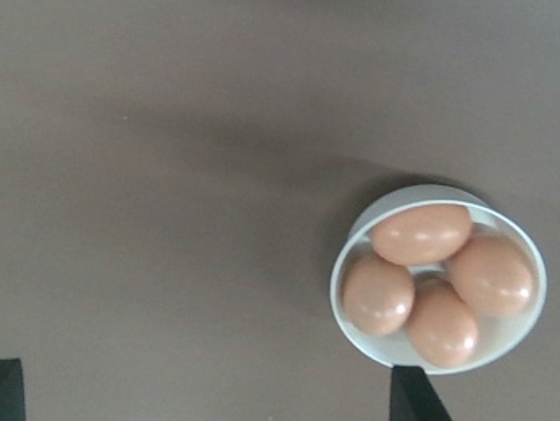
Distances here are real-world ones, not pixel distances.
the spot at pixel 175,418 → the spot at pixel 310,57 length: 29.4 cm
depth reading for the spot at pixel 407,231: 35.5 cm
distance from camera to the bowl at 355,318: 37.1 cm
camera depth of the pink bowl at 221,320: not in frame
